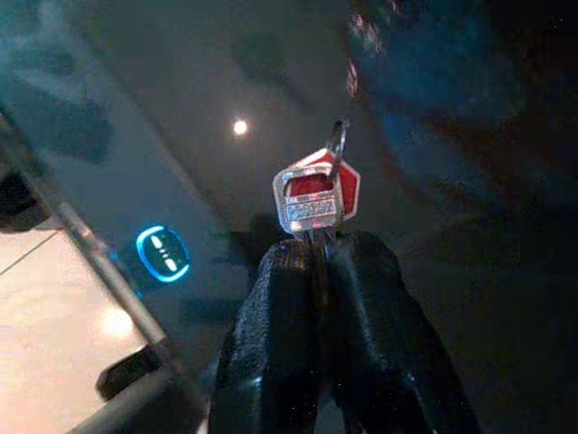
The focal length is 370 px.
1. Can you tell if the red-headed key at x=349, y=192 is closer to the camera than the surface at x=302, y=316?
no
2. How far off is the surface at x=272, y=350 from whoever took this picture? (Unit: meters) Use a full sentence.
Along the camera's viewing axis, the surface at x=272, y=350 is 0.060m out.
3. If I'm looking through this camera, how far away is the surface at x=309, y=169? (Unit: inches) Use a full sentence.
The depth of the surface at x=309, y=169 is 4.0in.
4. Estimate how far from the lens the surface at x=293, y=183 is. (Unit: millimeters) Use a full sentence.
The surface at x=293, y=183 lies at roughly 102mm from the camera.
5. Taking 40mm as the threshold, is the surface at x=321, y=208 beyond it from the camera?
yes
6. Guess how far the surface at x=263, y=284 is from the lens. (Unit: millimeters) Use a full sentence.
In this image, the depth of the surface at x=263, y=284 is roughly 75mm.
